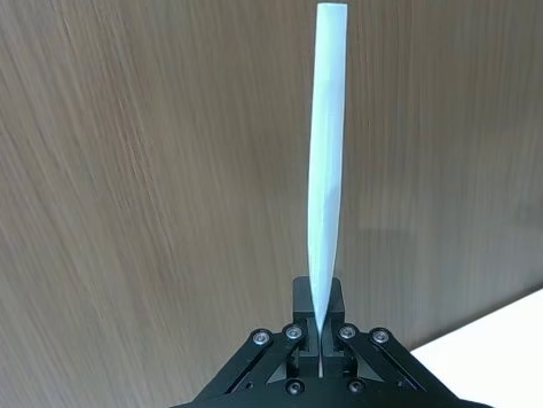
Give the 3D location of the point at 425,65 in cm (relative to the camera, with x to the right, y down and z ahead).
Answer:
(10.1, -9.1, 28.8)

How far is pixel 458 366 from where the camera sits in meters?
0.38

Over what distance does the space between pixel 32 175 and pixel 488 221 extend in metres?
0.34

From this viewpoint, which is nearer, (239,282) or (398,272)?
(239,282)

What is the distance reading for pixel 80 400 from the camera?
295 millimetres

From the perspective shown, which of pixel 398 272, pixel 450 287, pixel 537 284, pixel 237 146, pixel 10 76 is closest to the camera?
pixel 10 76

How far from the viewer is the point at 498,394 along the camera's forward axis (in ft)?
1.15

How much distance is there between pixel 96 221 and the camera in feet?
0.82

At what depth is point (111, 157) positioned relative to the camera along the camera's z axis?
0.24m

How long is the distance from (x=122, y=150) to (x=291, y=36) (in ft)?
0.36

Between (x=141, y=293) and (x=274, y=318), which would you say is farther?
(x=274, y=318)

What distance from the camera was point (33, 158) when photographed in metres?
0.23

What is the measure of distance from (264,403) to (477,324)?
366mm

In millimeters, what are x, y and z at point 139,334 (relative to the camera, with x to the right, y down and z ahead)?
(-83, 82, 291)

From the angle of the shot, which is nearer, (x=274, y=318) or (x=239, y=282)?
(x=239, y=282)

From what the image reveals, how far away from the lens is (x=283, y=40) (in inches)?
9.71

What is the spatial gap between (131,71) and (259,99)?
7.0 centimetres

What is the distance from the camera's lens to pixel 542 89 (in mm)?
338

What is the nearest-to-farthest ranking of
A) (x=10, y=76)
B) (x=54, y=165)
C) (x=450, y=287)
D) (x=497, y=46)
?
(x=10, y=76), (x=54, y=165), (x=497, y=46), (x=450, y=287)

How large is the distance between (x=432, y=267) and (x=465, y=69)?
163 millimetres

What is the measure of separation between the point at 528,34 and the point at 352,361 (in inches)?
11.31

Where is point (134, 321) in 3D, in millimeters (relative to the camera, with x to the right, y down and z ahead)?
(-84, 72, 286)

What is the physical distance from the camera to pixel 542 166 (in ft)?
1.23
